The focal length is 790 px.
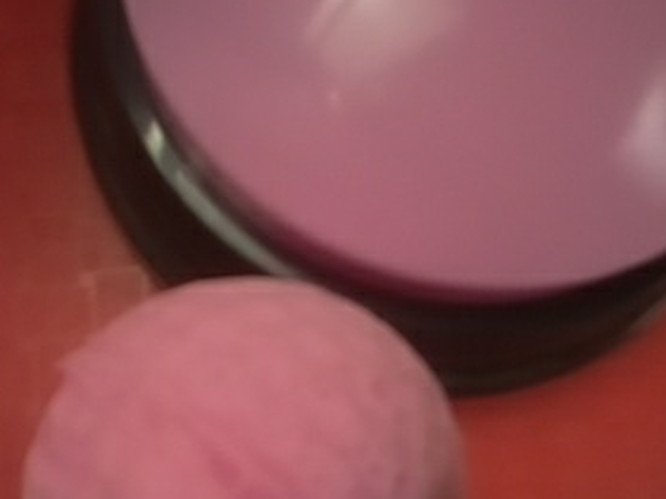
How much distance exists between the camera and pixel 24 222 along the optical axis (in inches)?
4.06

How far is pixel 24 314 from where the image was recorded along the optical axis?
10.0 cm

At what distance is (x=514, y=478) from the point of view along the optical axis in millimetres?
105

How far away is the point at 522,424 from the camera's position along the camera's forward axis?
106 mm

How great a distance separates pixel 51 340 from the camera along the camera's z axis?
0.100 m

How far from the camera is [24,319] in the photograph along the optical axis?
100mm
